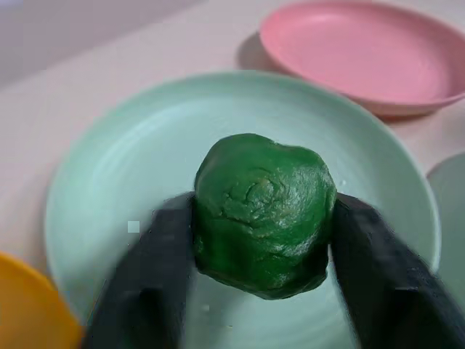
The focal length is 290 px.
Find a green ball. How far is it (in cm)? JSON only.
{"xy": [265, 193], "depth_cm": 8.0}
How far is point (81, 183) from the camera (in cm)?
16.4
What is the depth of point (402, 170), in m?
0.171
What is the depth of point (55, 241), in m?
0.140
